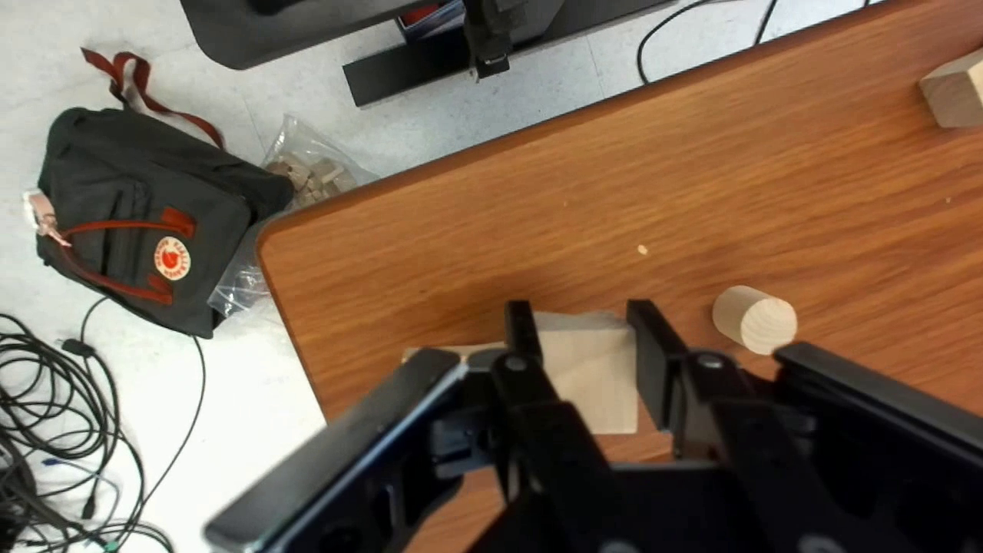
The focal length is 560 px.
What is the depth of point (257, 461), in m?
1.081
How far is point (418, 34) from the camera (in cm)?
92.4
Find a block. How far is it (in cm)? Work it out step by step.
Pixel: (950, 85)
Endpoints: (951, 61), (951, 127)
Size in pixels = 127 - 61 = 66 px
Physical size ~ 3.2 cm
Distance from the camera = focal length * physical size / size in pixels = 560 * 3.2 / 66 = 27.2 cm
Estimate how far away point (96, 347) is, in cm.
100.7
